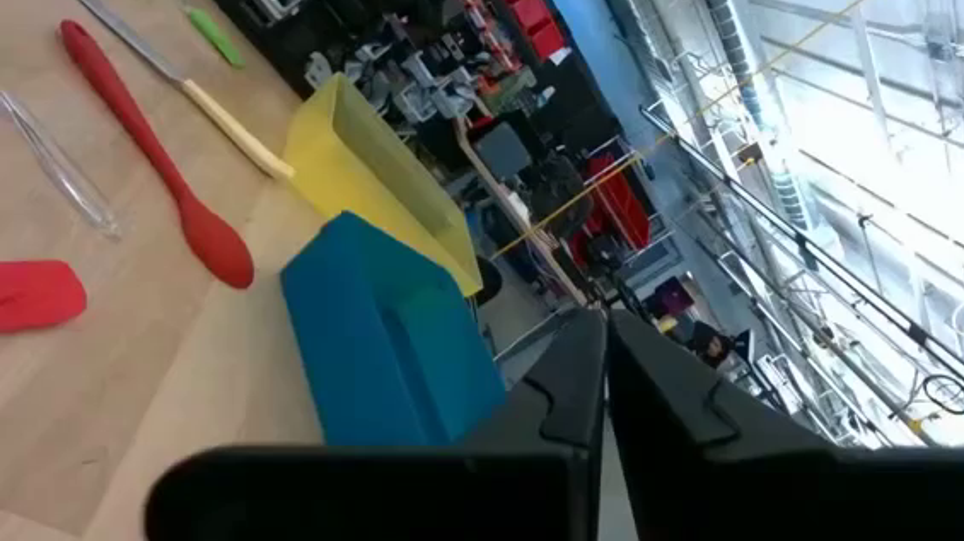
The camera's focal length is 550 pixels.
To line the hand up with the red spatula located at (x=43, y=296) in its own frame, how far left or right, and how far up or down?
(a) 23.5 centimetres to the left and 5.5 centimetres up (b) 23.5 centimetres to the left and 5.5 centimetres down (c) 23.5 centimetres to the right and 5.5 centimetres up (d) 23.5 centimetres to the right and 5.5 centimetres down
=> (b) 23.5 centimetres to the left and 5.5 centimetres down
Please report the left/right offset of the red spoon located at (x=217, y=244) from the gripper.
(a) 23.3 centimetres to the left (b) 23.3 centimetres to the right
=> (a) 23.3 centimetres to the left
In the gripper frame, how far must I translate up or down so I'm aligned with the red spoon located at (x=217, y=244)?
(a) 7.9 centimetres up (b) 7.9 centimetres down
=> (b) 7.9 centimetres down
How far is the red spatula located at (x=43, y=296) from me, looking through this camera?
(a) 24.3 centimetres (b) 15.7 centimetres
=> (a) 24.3 centimetres
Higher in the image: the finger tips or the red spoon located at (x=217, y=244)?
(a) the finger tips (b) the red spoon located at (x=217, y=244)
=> (b) the red spoon located at (x=217, y=244)
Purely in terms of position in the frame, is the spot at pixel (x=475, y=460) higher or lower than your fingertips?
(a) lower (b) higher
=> (a) lower
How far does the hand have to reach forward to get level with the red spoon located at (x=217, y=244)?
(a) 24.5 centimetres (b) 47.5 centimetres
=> (a) 24.5 centimetres
